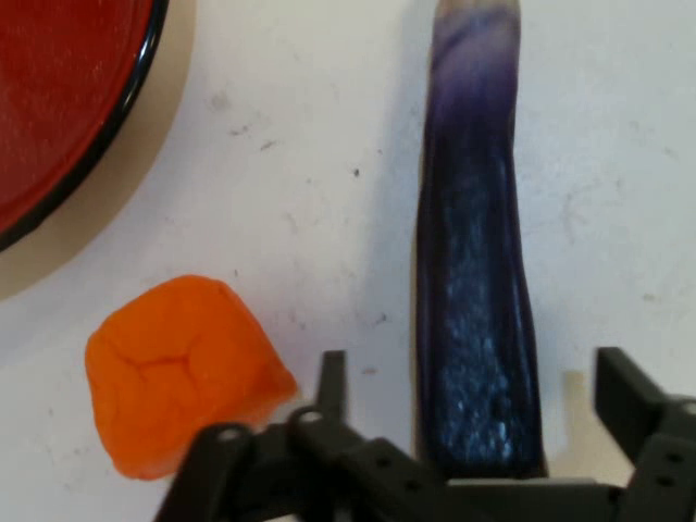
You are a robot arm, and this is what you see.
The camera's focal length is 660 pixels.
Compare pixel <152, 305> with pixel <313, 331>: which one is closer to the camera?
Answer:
pixel <152, 305>
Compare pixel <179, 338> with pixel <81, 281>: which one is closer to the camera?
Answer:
pixel <179, 338>
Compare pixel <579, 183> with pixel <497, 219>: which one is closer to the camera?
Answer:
pixel <497, 219>
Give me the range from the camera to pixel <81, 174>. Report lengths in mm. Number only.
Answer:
233
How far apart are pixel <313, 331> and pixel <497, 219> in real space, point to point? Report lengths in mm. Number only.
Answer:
84
